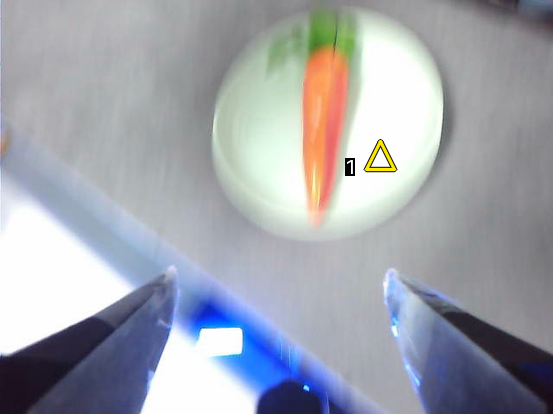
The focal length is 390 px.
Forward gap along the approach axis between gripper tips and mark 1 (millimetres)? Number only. 214
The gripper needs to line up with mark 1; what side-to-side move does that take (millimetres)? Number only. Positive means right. +85
